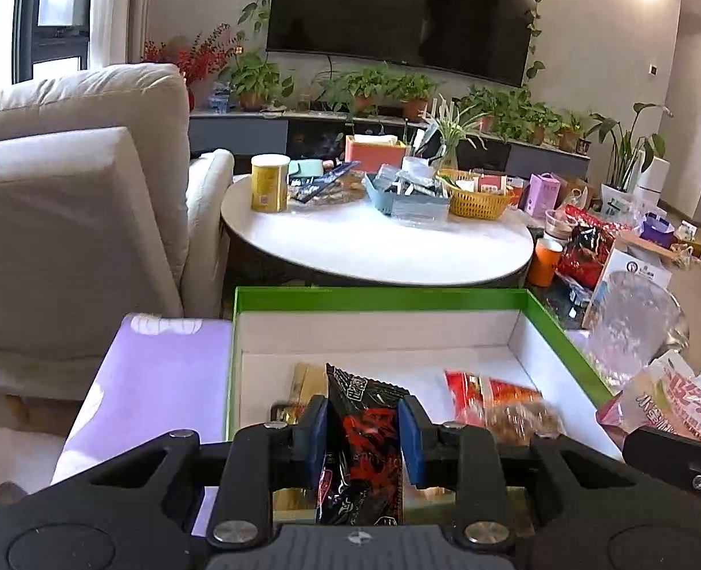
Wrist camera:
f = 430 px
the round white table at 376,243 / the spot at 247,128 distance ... 1.63 m.
